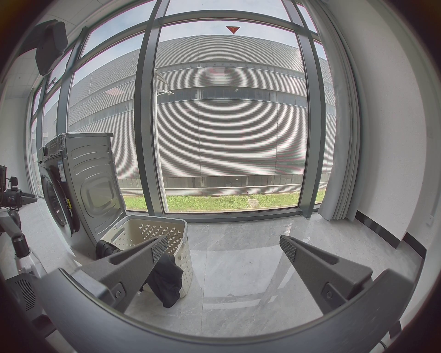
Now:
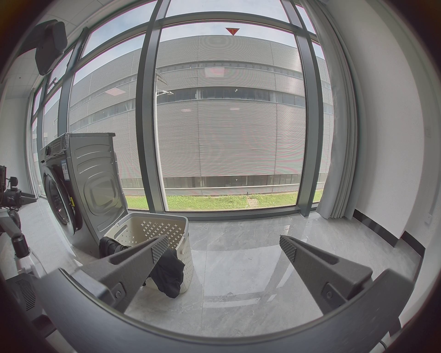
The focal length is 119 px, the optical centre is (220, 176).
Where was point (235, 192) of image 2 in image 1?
[235, 192]
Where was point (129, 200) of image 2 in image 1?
[128, 200]
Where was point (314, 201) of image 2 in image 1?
[316, 202]
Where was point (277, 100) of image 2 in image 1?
[278, 100]
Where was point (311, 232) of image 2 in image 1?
[313, 233]
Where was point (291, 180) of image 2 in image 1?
[292, 180]
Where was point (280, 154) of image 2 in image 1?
[281, 154]
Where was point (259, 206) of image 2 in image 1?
[259, 206]
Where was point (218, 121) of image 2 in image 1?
[218, 121]
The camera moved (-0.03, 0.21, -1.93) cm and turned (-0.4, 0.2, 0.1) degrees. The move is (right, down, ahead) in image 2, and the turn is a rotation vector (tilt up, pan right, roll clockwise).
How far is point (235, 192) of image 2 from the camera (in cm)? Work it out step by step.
Match in image 1: (235, 192)
Lens distortion: small
With the camera's turn undone = (235, 192) rotated by (0.4, -0.2, -0.1) degrees = (235, 191)
Disparity in y = 191 − 192 = -1 px, too small to triangulate
Depth by eye ≈ 111.6 cm
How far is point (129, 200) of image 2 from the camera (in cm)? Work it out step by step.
Match in image 1: (128, 200)
Lens distortion: too large to triangulate
Depth by eye ≈ 109.6 cm
